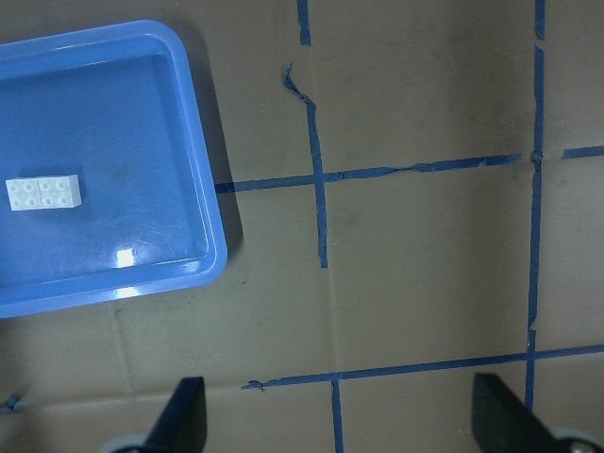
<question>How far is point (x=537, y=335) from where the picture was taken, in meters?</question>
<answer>0.521 meters</answer>
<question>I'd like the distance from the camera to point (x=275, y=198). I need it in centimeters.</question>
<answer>47.5 centimeters</answer>
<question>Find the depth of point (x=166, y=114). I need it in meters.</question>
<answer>0.453 meters</answer>
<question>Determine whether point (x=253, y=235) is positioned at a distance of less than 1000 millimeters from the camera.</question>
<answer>yes</answer>
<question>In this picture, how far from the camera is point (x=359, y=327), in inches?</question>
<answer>20.2 inches</answer>
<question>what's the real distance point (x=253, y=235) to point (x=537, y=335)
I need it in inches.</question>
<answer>14.0 inches</answer>
